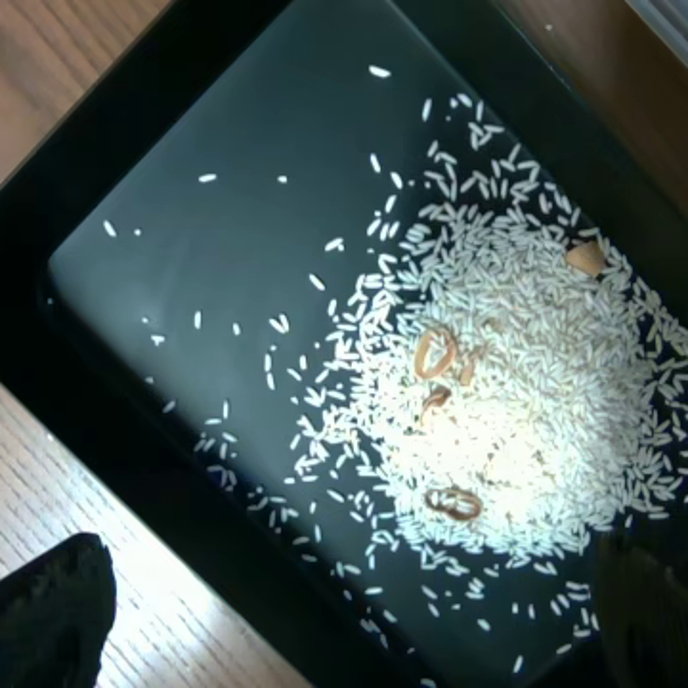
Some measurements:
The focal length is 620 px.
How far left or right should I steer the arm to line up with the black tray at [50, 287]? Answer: That's 4 inches left.
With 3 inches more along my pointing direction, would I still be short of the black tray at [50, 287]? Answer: Yes.
